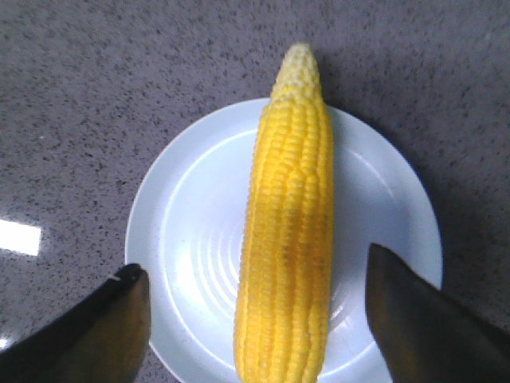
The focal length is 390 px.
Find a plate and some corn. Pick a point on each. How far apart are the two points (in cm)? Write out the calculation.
Plate: at (186, 219), depth ≈ 25.8 cm
Corn: at (280, 333), depth ≈ 19.0 cm
Gap in the image plane ≈ 7.5 cm
Depth gap = 25.8 - 19.0 = 6.8 cm
Straight-line distance = sqrt(gap in the image plane^2 + depth gap^2) = sqrt(7.5^2 + 6.8^2) = 10.1 cm
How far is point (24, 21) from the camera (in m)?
0.303
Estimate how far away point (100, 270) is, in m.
0.272
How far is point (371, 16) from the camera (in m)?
0.242
